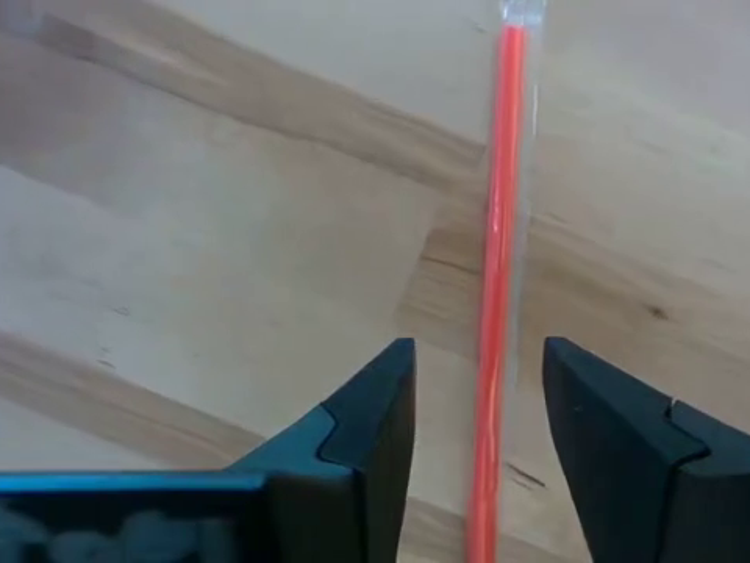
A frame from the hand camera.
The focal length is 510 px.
[request] Determine the left-right offset of the thin red plastic straw-like utensil located at (496, 235) from the fingertips. Give it in cm.
[reply] right 0.3 cm
[request] What's the remaining forward stroke to the thin red plastic straw-like utensil located at (496, 235), in cm?
[reply] 4.1 cm
